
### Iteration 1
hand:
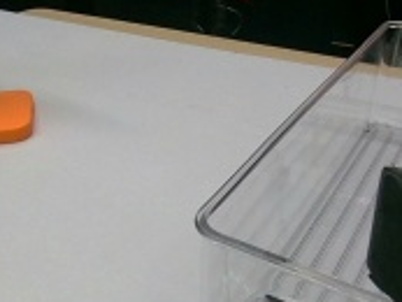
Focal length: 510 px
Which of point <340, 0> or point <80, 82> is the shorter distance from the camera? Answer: Looks like point <80, 82>.

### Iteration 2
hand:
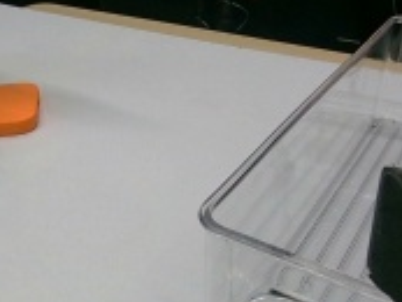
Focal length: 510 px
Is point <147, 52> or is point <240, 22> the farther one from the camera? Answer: Point <240, 22> is further away.

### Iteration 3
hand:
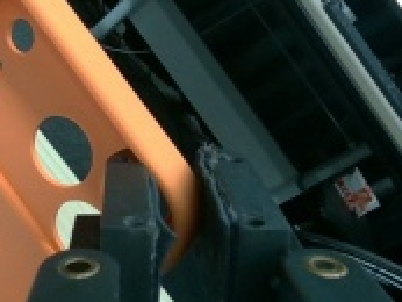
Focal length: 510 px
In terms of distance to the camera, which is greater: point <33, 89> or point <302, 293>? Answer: It would be point <33, 89>.
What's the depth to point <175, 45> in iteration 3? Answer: Its depth is about 1603 mm.
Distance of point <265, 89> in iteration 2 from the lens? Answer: Maybe 430 mm.
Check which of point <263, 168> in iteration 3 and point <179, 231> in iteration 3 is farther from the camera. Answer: Point <263, 168> in iteration 3 is the farther one.
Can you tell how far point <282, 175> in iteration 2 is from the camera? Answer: Its depth is about 214 mm.
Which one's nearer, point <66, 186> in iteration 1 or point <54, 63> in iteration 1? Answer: I'd say point <66, 186> in iteration 1.
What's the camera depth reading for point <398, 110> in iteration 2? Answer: Estimated at 372 mm.
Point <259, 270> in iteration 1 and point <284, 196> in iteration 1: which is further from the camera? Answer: That would be point <284, 196> in iteration 1.
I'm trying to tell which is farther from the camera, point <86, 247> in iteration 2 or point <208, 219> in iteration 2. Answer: Probably point <86, 247> in iteration 2.
